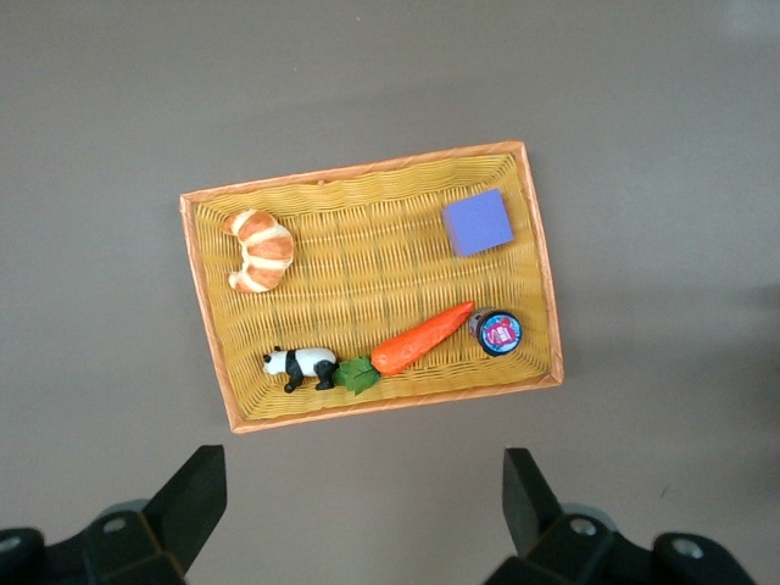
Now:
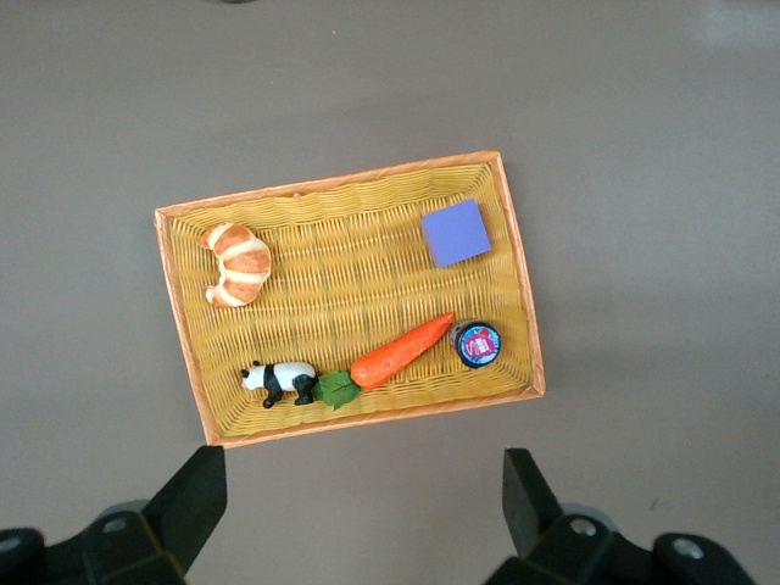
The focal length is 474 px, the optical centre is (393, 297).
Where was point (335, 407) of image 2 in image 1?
[356, 393]
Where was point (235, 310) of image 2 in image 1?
[257, 295]
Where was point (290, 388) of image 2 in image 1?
[311, 373]
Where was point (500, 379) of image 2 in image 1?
[518, 367]
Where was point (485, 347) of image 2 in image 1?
[506, 336]
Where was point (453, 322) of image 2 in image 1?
[473, 310]
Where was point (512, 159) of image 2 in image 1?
[534, 149]
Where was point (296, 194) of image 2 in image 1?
[321, 181]
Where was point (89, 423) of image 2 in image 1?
[112, 405]
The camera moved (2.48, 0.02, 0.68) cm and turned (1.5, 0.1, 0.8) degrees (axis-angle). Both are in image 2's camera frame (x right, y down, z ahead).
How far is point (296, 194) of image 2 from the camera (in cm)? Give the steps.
In image 1: (321, 181)
Lens distortion: small
Corrected for the turn = (321, 181) rotated by (-1.5, -0.1, -0.8) degrees = (319, 195)
Shift in x = 319 - 296 = 23 px
Pixels from centre = 319 - 393 = -74 px
Depth = (focal length * move right - pixels from centre * move ahead) / shift = (474 * 2.48 - (-74) * 0.68) / 23 = (1175.52 - (-50.32)) / 23 = 1225.84 / 23 = 53.3 cm
